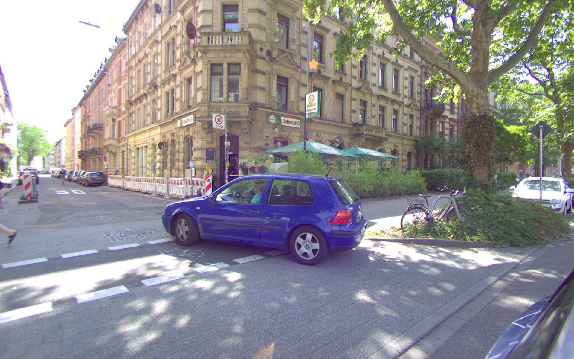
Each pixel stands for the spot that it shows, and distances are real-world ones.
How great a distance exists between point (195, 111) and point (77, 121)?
6503 cm

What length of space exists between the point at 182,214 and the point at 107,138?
35.7m

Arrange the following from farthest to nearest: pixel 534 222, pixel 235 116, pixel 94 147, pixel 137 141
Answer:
pixel 94 147 → pixel 137 141 → pixel 235 116 → pixel 534 222

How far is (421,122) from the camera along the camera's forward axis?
31380 millimetres

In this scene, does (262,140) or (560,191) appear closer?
(560,191)

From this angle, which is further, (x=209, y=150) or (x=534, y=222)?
(x=209, y=150)

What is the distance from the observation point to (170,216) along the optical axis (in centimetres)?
587

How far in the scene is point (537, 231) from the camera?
6.71 meters

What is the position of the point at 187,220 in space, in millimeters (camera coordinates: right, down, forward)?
(-1825, 821, 5665)

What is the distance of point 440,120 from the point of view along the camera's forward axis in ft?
114

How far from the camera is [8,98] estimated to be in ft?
183

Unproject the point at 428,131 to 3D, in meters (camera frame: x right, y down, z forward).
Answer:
(14.78, -4.35, 30.12)

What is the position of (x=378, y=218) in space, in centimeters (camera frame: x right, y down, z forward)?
(303, 129, 944)

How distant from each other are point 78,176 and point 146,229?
35205 mm

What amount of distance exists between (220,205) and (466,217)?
6.01 metres

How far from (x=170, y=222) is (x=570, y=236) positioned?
9.60 metres

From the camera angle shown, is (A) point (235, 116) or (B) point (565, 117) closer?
(A) point (235, 116)

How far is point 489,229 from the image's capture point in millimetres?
6475

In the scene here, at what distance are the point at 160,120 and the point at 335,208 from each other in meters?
22.8

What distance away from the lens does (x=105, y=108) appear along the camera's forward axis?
36547 millimetres

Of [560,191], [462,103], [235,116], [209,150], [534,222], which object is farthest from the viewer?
[462,103]

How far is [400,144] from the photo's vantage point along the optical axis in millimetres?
28874

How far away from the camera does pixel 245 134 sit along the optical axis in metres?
17.5
